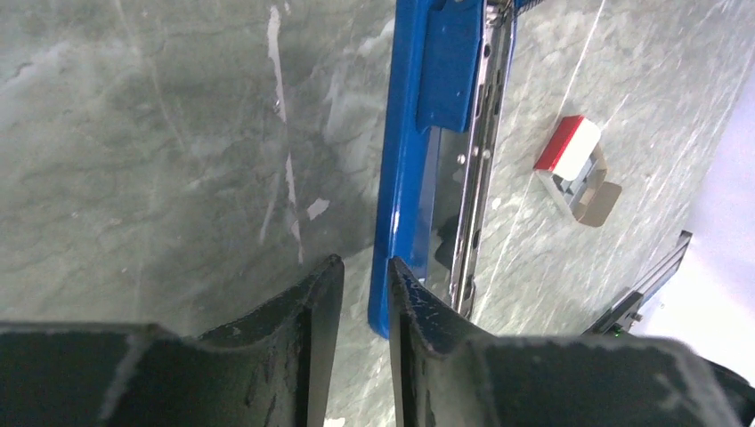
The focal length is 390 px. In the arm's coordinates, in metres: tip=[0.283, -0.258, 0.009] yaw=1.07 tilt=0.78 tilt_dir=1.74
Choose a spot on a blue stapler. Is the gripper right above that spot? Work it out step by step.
Blue stapler: pixel (451, 33)
Where the gripper would land: (349, 253)
Error right in the image ≈ 0.024 m
Error up in the image ≈ 0.081 m
Image right, in the arm's axes = (cos(yaw), sin(yaw)) = (cos(1.07), sin(1.07)) = (0.480, 0.877)
Image up, in the arm's axes = (-sin(yaw), cos(yaw)) = (-0.877, 0.480)
Move = error right × image right + error up × image up = 0.024 × (0.480, 0.877) + 0.081 × (-0.877, 0.480) = (-0.060, 0.060) m
Target = tip + move = (0.283, -0.258) + (-0.060, 0.060) = (0.223, -0.198) m
Length of the move = √((-0.060)² + 0.060²) = 0.085 m
Lined up (within 0.02 m)? 0.085 ≥ 0.02, so no
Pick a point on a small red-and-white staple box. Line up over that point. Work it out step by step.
Small red-and-white staple box: pixel (570, 166)
Where the gripper would land: (349, 253)
Error right in the image ≈ 0.134 m
Error up in the image ≈ 0.016 m
Image right, in the arm's axes = (cos(yaw), sin(yaw)) = (cos(1.07), sin(1.07)) = (0.480, 0.877)
Image up, in the arm's axes = (-sin(yaw), cos(yaw)) = (-0.877, 0.480)
Move = error right × image right + error up × image up = 0.134 × (0.480, 0.877) + 0.016 × (-0.877, 0.480) = (0.050, 0.125) m
Target = tip + move = (0.283, -0.258) + (0.050, 0.125) = (0.333, -0.133) m
Length of the move = √(0.050² + 0.125²) = 0.135 m
Lined up before moving (within 0.02 m)? 0.135 ≥ 0.02, so no
